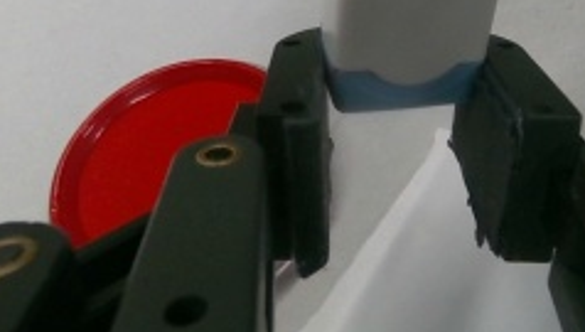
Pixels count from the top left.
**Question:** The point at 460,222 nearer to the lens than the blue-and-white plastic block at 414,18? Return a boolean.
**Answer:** false

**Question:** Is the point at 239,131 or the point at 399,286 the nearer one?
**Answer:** the point at 239,131

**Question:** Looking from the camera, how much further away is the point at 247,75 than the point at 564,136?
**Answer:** 0.091 meters

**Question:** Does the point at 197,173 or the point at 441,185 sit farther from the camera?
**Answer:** the point at 441,185

